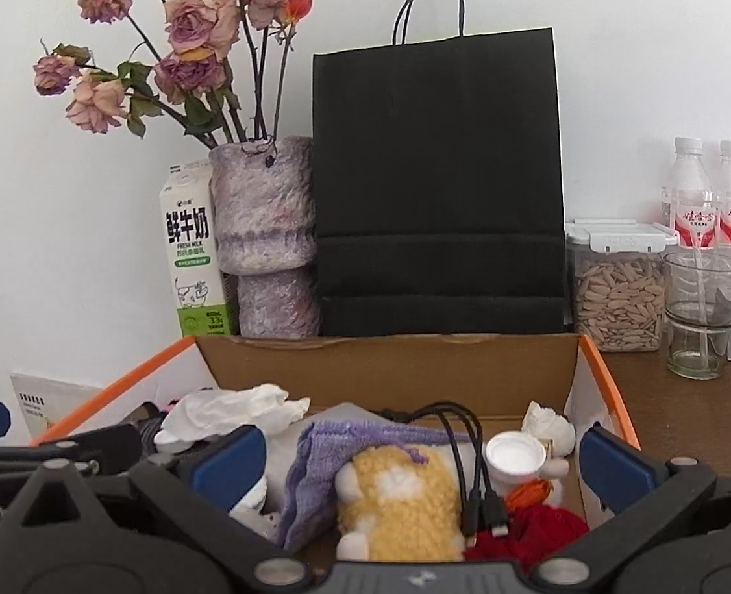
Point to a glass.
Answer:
[703,315]

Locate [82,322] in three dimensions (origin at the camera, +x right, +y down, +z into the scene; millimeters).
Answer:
(-563, 44, 837)

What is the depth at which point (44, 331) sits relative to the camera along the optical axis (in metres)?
0.90

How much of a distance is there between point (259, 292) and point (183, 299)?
126 mm

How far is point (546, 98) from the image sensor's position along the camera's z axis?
390 millimetres

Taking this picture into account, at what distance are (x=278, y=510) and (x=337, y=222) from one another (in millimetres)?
318

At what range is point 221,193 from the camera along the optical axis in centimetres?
52.2

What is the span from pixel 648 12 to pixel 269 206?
1.638 feet

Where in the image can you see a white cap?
[515,454]

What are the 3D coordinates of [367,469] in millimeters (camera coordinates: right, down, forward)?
(0, 81, 218)

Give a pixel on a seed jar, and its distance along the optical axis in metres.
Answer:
(619,295), 0.429 metres

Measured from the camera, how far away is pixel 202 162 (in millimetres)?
588

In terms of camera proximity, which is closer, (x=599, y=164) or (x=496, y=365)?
(x=496, y=365)

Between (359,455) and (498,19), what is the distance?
504 mm

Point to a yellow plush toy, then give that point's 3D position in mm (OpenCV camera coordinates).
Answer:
(404,503), at (16, 92, 201)

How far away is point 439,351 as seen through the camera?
13.84 inches

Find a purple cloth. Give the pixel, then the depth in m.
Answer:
[320, 464], 0.216 m

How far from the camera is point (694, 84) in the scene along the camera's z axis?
0.43 meters

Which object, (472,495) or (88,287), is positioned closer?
(472,495)

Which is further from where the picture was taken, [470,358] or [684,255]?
[684,255]

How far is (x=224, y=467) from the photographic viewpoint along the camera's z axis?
0.10 meters

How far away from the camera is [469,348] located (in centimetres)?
34.4

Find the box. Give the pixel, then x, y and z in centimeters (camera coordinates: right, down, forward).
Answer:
[391, 367], at (2.0, 5.3, 36.6)
